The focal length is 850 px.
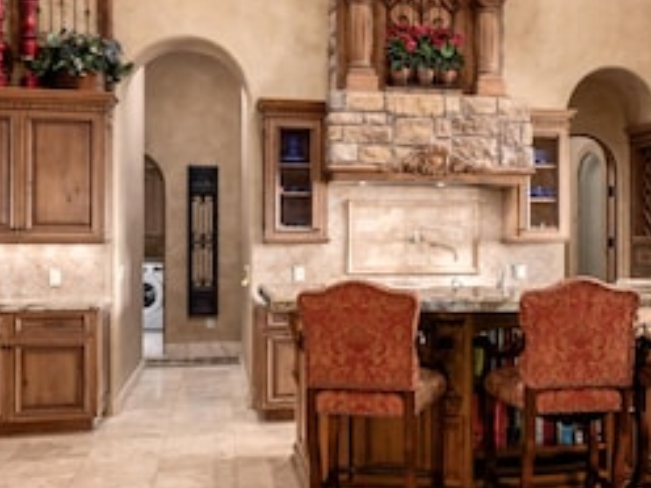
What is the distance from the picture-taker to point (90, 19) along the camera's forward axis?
22.7 feet

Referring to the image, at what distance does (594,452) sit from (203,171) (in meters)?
7.25

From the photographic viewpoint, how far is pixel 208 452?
575cm

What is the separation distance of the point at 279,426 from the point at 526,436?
10.3 ft

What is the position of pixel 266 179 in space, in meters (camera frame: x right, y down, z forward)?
(-0.45, -0.52, 6.89)

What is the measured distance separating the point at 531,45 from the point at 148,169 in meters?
5.34

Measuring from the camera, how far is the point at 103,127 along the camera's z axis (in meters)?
6.48

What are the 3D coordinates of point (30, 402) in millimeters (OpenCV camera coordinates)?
(-2022, 1097, 6283)

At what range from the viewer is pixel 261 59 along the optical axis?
278 inches

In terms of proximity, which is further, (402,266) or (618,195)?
(618,195)

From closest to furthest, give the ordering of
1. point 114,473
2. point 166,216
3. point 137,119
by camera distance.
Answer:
point 114,473
point 137,119
point 166,216

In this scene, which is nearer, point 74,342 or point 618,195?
point 74,342

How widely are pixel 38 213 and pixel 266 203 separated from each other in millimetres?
1658

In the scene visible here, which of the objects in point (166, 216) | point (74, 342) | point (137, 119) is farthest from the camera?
point (166, 216)

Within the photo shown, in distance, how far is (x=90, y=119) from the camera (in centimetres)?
642

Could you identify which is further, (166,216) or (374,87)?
(166,216)

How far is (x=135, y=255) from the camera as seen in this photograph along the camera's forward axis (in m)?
8.59

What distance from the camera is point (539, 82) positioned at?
7.35 metres

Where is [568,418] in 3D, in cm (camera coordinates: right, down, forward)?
(120, 86, 411)

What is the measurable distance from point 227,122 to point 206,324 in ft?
8.05

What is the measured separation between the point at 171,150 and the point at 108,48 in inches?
161

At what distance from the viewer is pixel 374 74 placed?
6631 millimetres

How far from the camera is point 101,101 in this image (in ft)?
21.1
